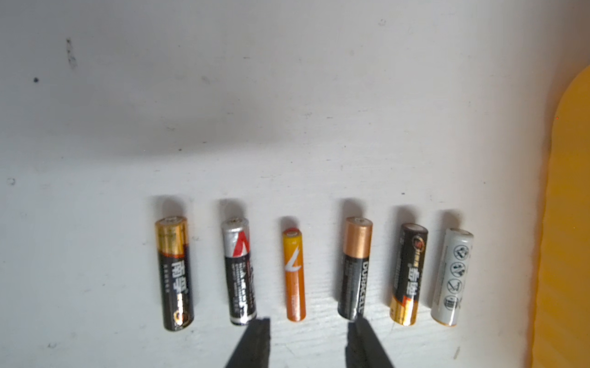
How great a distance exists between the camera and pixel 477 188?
0.170 meters

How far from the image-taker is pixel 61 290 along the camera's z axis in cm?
15.9

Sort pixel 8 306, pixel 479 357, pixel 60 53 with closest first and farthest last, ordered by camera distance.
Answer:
pixel 60 53
pixel 8 306
pixel 479 357

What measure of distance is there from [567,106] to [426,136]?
0.251ft

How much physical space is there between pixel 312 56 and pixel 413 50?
0.174 ft

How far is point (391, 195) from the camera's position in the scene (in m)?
0.166

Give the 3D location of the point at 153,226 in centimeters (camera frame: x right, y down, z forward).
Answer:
(-6.9, 1.9, 15.7)

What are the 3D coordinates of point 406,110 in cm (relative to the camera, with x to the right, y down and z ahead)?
(5.9, -3.7, 15.7)

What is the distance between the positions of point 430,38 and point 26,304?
0.233m

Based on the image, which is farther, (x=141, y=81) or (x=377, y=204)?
(x=377, y=204)

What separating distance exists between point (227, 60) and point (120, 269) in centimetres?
10.9

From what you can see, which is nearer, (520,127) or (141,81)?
(141,81)

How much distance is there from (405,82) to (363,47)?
0.092 feet

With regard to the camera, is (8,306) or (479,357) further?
(479,357)

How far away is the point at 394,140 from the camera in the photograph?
0.526 feet

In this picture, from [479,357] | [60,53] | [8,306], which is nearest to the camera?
[60,53]

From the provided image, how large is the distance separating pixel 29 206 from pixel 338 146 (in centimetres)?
14.7

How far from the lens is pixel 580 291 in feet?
0.500

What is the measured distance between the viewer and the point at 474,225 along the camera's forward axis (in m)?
0.175

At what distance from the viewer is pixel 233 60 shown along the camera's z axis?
145 millimetres

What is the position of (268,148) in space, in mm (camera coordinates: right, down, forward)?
(-13, -17, 155)

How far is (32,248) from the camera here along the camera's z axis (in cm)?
15.4

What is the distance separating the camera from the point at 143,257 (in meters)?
0.160
